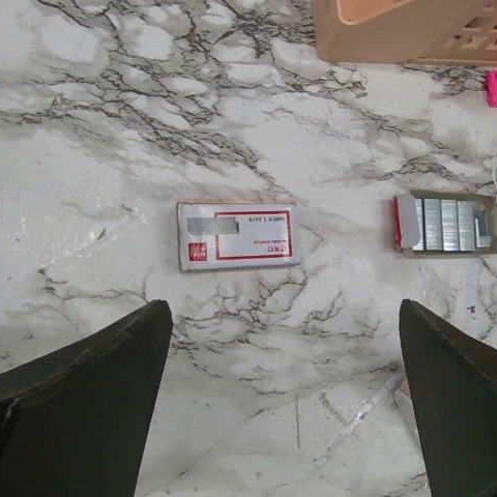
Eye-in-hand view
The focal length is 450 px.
Is the red label near x=196, y=247 inside 170 mm of the manipulator's finger tips?
Yes.

Please say distance from gripper finger tip until the white box near x=235, y=235.
Right now, the white box near x=235, y=235 is 111 mm from the gripper tips.

